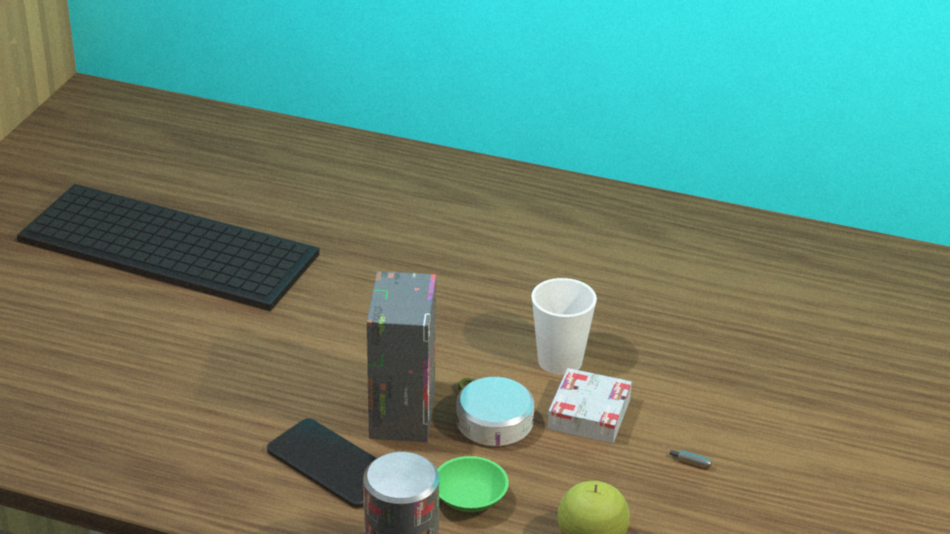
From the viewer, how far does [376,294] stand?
185.6cm

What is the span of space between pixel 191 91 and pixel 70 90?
17.4 centimetres

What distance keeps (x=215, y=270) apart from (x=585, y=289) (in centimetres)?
46.3

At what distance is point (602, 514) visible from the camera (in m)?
1.734

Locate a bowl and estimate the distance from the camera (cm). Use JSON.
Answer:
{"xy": [471, 483], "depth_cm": 184.7}

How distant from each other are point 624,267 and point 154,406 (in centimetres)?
61.2

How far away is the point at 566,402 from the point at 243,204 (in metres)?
0.587

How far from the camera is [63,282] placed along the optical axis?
2.132 m

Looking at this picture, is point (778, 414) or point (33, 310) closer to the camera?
point (778, 414)

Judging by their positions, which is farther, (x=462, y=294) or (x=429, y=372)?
(x=462, y=294)

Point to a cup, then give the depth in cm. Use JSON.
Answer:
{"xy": [562, 322], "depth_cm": 195.1}

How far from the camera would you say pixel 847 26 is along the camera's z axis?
6.941 feet

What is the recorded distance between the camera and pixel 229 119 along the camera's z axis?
245.8 centimetres

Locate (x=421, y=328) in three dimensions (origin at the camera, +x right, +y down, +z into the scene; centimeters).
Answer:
(-5.5, 6.4, 181.6)

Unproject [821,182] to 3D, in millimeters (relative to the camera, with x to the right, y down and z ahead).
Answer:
(445, -108, 2246)

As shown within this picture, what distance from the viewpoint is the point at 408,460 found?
171.7cm

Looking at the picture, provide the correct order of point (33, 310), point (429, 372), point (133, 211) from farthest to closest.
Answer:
point (133, 211) > point (33, 310) > point (429, 372)

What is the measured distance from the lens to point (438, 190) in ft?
7.602

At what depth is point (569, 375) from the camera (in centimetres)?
196.1
